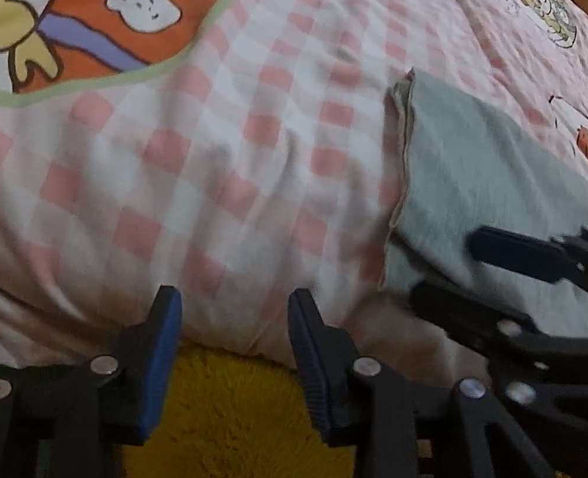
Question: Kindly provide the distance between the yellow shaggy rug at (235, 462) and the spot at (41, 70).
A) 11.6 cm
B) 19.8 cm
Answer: B

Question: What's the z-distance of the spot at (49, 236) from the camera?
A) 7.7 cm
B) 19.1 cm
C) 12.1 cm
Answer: C

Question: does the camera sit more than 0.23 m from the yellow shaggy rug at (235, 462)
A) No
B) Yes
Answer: A

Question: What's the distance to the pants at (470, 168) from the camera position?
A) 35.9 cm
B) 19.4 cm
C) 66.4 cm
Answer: B

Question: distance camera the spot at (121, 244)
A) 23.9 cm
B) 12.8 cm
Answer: B

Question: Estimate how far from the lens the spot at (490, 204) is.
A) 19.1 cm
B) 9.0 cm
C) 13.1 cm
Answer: A

